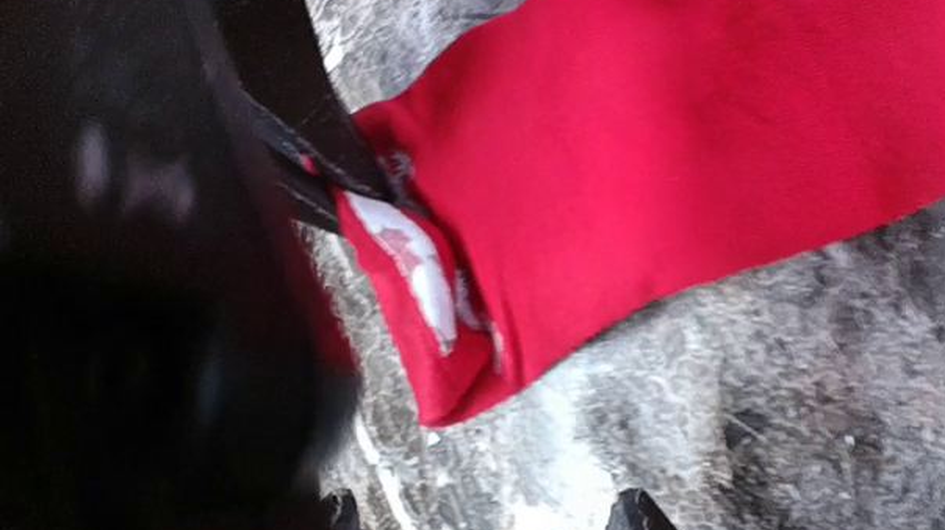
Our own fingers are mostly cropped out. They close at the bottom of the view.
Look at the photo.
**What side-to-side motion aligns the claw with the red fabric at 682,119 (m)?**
Right: 0.036 m

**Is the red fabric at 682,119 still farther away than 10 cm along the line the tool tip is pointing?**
No

